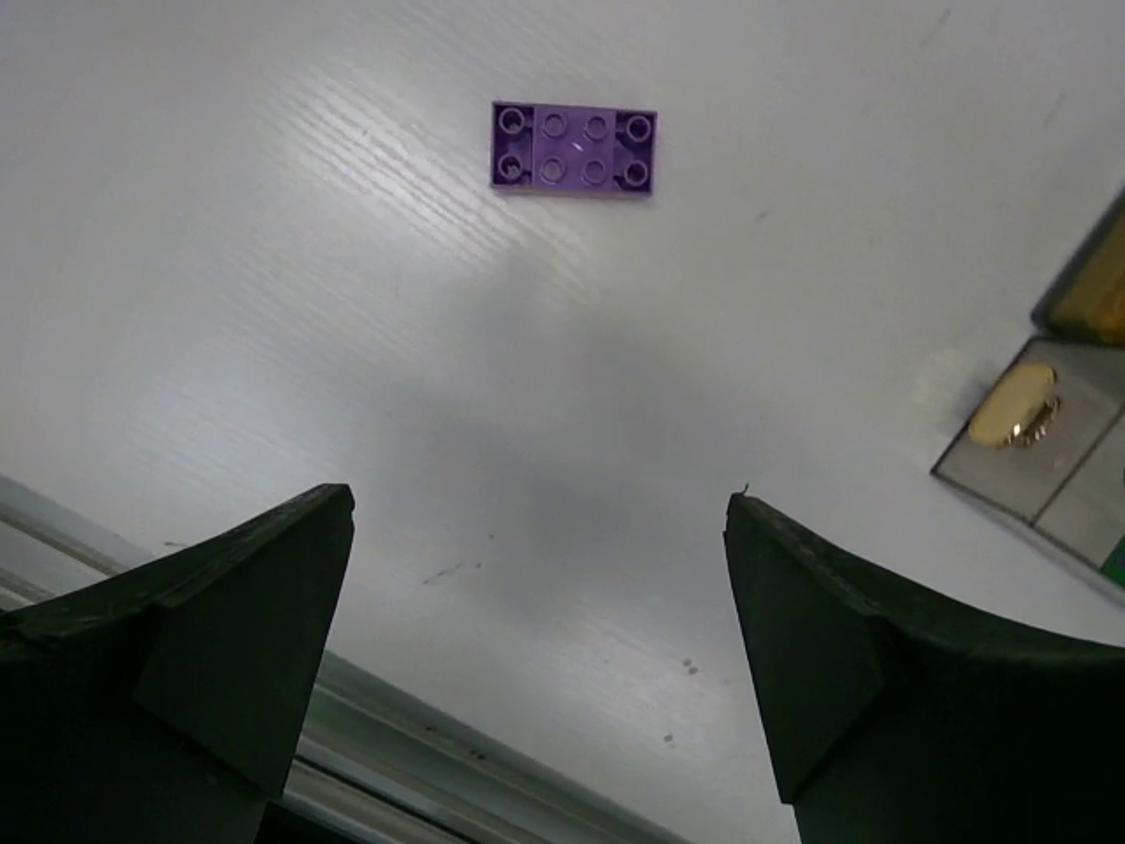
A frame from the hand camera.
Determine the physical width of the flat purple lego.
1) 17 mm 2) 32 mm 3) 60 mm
2
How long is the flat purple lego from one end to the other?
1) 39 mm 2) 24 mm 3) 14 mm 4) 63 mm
4
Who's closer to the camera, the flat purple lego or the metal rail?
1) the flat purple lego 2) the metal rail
1
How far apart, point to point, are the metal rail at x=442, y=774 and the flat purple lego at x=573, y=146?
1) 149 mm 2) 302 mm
2
